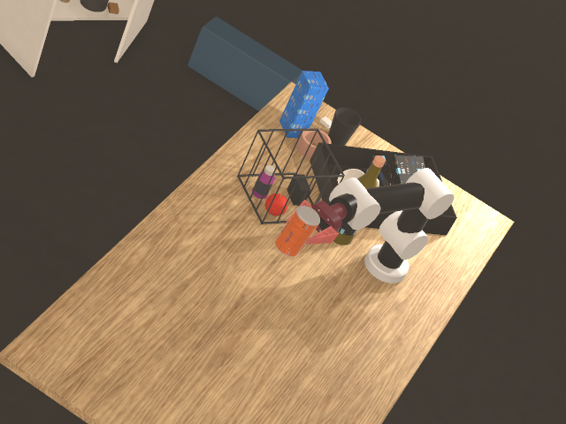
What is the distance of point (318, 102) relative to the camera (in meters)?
4.10

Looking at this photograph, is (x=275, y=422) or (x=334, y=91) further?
(x=334, y=91)

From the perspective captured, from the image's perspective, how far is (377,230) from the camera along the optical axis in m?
4.01

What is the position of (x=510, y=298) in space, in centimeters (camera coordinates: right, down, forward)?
(89.9, 34.0, 549.2)

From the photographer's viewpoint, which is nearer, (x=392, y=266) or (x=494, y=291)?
(x=392, y=266)

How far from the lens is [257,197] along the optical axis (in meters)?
3.92

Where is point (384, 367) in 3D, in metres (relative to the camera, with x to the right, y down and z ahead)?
(0.263, 0.406, 3.618)

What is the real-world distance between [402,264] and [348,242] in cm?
16.4

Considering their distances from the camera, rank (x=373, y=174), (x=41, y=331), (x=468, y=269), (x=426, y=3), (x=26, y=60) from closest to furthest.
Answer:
(x=41, y=331)
(x=373, y=174)
(x=468, y=269)
(x=26, y=60)
(x=426, y=3)

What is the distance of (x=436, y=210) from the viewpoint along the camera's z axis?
3.70m

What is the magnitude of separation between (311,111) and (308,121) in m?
0.04

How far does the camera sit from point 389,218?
12.443ft

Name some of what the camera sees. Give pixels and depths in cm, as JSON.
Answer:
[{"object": "cup", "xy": [343, 125], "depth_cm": 415.3}, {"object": "box", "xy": [303, 102], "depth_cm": 407.8}]

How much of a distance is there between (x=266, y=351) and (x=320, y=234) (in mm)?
335

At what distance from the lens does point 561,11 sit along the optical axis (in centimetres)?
729.6

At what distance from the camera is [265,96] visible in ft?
18.81

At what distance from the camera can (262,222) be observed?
12.617 ft

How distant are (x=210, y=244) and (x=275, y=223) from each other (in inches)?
9.19
